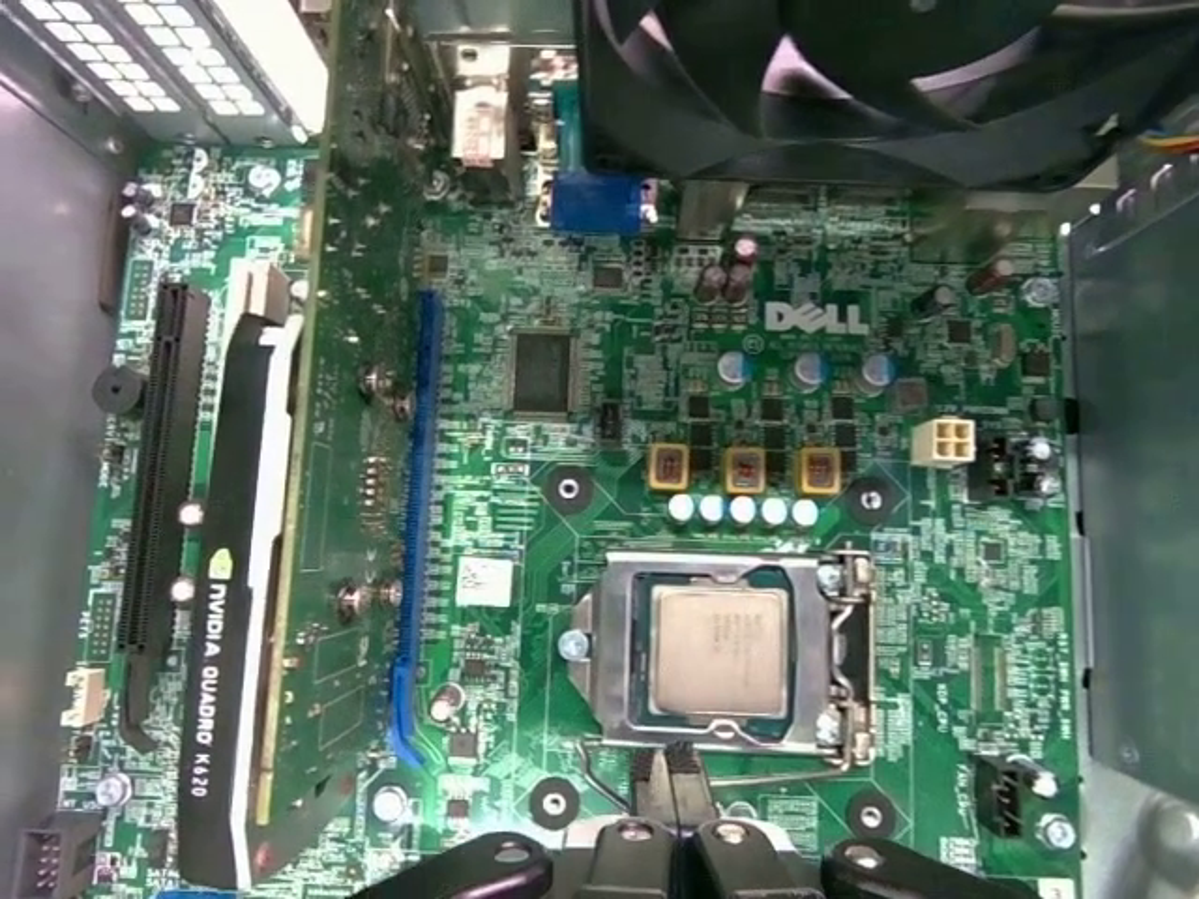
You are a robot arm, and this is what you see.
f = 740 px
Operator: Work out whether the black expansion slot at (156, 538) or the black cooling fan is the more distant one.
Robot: the black expansion slot
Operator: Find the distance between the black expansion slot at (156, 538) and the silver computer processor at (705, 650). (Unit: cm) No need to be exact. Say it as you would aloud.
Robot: thirteen centimetres
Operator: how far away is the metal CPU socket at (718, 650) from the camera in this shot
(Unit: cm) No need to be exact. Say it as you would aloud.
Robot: seventeen centimetres
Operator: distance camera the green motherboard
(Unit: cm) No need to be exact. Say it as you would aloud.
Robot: nineteen centimetres
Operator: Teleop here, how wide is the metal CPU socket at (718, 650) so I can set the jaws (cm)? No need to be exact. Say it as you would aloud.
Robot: three centimetres
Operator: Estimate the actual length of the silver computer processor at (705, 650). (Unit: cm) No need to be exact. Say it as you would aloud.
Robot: seven centimetres
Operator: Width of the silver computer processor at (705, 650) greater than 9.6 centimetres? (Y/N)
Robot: N
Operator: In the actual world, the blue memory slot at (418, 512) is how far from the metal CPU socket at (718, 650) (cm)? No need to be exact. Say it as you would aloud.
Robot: eight centimetres
